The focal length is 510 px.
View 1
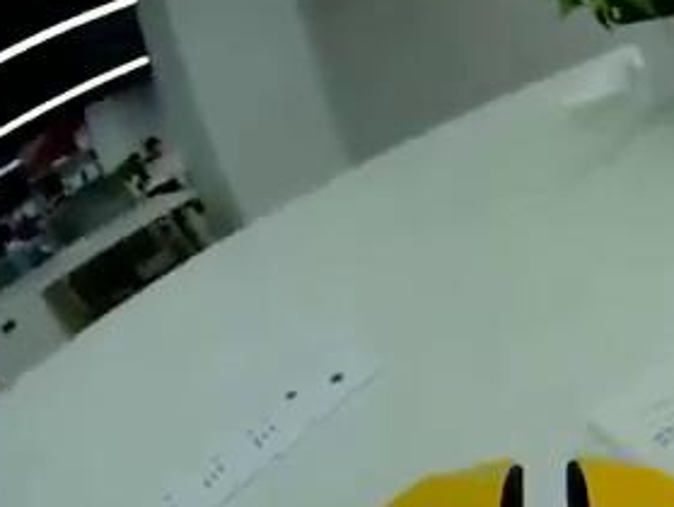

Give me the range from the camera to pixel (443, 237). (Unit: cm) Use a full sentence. The distance between the lens and pixel (443, 237) is 43.9cm.
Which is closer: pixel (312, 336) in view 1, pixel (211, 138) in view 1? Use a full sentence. Looking at pixel (312, 336) in view 1 and pixel (211, 138) in view 1, the camera sits closer to pixel (312, 336) in view 1.
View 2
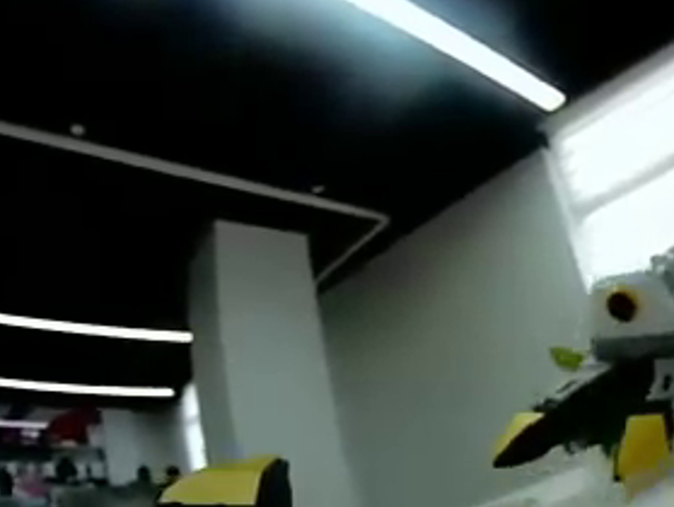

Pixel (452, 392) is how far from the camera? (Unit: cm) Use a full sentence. The scene depth at pixel (452, 392) is 320.1cm.
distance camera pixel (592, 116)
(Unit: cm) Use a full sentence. The scene depth at pixel (592, 116) is 263.9cm.
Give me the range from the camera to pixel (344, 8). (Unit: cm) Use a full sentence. Looking through the camera, pixel (344, 8) is about 239.0cm away.
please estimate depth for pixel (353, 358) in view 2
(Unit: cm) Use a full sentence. The scene depth at pixel (353, 358) in view 2 is 410.2cm.
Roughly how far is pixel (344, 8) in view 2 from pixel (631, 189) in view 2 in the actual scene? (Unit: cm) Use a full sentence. The segment joining pixel (344, 8) in view 2 and pixel (631, 189) in view 2 has a length of 181.1cm.
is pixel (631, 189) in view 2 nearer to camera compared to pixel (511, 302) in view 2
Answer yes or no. yes
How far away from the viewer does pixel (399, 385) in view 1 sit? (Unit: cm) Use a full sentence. Pixel (399, 385) in view 1 lies at roughly 27.0cm from the camera.
